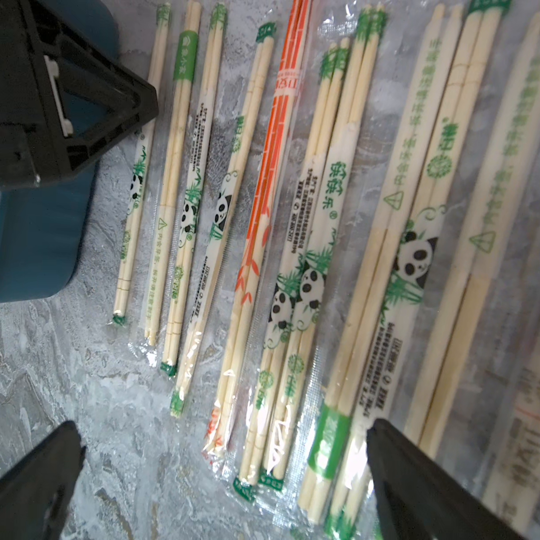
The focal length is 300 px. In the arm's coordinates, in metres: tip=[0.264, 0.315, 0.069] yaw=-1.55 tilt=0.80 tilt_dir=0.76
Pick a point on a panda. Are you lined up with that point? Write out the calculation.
Panda: pixel (413, 259)
Spot straight below the gripper: (296, 396)
Error right in the picture ≈ 0.047 m
Error up in the picture ≈ 0.056 m
Picture right, in the arm's axes = (cos(yaw), sin(yaw)) = (cos(-1.55), sin(-1.55)) = (0.021, -1.000)
Picture up, in the arm's axes = (-sin(yaw), cos(yaw)) = (1.000, 0.021)
Move = error right × picture right + error up × picture up = 0.047 × (0.021, -1.000) + 0.056 × (1.000, 0.021) = (0.057, -0.046) m
Target = tip + move = (0.264, 0.315) + (0.057, -0.046) = (0.321, 0.269) m
Distance to move = √(0.057² + (-0.046)²) = 0.073 m
Lined up (within 0.02 m)? 0.073 ≥ 0.02, so no
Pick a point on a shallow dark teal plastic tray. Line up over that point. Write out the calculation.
Shallow dark teal plastic tray: pixel (2, 240)
Spot straight below the gripper: (296, 396)
Error right in the picture ≈ -0.168 m
Error up in the picture ≈ 0.072 m
Picture right, in the arm's axes = (cos(yaw), sin(yaw)) = (cos(-1.55), sin(-1.55)) = (0.021, -1.000)
Picture up, in the arm's axes = (-sin(yaw), cos(yaw)) = (1.000, 0.021)
Move = error right × picture right + error up × picture up = -0.168 × (0.021, -1.000) + 0.072 × (1.000, 0.021) = (0.068, 0.170) m
Target = tip + move = (0.264, 0.315) + (0.068, 0.170) = (0.332, 0.485) m
Distance to move = √(0.068² + 0.170²) = 0.183 m
Lined up before the move (within 0.02 m)? 0.183 ≥ 0.02, so no
